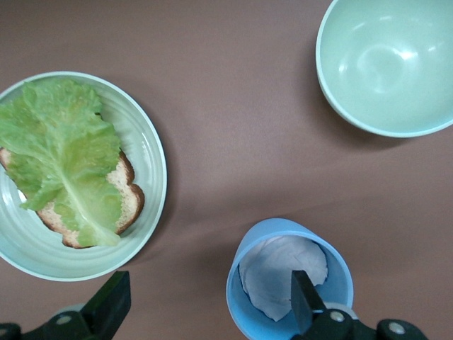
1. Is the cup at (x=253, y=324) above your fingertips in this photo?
no
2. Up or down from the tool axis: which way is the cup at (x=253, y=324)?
down
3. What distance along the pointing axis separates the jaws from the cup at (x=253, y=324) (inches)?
0.8 inches
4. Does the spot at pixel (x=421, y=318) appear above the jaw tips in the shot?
no
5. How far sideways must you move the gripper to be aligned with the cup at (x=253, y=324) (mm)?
28 millimetres right
